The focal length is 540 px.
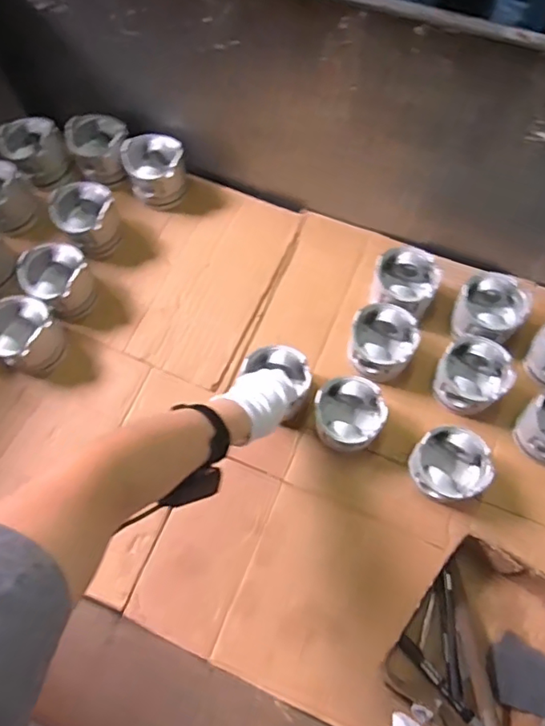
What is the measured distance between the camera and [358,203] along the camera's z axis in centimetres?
83.5

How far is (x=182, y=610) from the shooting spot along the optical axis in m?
0.71

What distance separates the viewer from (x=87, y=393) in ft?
2.66

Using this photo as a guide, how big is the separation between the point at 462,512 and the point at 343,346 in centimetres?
29.1

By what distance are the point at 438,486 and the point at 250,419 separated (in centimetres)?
26.9

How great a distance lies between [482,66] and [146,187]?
53.6 cm

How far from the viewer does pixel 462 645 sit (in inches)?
25.46

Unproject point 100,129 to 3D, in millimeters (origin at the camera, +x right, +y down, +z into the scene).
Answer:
(-291, -396, 908)

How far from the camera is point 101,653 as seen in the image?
522 millimetres

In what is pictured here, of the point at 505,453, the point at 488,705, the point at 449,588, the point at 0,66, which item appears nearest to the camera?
the point at 488,705

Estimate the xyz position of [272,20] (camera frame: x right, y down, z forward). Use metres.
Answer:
(0.000, -0.400, 0.626)

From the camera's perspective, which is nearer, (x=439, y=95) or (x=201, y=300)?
(x=439, y=95)

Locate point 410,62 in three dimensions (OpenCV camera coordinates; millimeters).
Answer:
(154, -336, 599)

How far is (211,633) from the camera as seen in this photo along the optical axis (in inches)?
27.30

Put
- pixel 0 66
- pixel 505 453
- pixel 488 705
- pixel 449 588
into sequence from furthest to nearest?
pixel 0 66
pixel 505 453
pixel 449 588
pixel 488 705

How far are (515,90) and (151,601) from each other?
750 millimetres

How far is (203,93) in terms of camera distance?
77.2 centimetres

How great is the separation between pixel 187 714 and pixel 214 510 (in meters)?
0.29

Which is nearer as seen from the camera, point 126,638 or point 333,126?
point 126,638

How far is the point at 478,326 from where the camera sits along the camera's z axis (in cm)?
76.0

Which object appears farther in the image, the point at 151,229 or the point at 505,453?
the point at 151,229

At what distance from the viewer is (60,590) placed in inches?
10.56

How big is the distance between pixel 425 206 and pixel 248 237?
29.0 cm
